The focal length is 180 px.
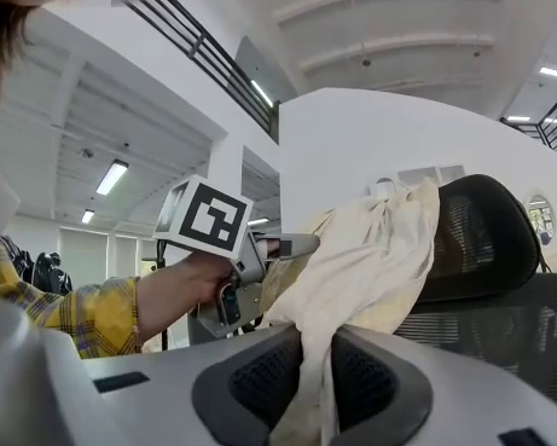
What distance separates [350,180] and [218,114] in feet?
5.02

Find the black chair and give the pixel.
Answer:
[511,320]

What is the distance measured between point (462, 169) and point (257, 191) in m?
3.15

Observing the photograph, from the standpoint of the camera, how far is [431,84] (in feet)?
11.33

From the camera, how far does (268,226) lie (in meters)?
4.74

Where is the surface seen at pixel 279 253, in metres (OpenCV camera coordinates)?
(0.001, 0.037, 0.226)

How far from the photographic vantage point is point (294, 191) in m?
2.29

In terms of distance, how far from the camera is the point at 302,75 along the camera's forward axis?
4163 millimetres

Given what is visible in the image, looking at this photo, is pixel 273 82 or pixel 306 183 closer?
pixel 306 183

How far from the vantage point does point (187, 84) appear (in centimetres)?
132.9

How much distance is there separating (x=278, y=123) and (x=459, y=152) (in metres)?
2.50

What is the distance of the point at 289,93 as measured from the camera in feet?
12.62

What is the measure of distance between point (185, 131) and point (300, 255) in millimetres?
2307

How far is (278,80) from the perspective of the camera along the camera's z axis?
3.50 meters

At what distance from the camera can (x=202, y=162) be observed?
8.362 ft

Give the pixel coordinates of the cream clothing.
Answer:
[353, 261]

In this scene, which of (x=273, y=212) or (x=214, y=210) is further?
(x=273, y=212)

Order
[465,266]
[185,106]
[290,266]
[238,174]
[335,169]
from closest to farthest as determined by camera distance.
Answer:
[465,266]
[290,266]
[185,106]
[238,174]
[335,169]

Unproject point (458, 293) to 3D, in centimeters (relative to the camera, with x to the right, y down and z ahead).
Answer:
(20.1, 8.0, 13.6)
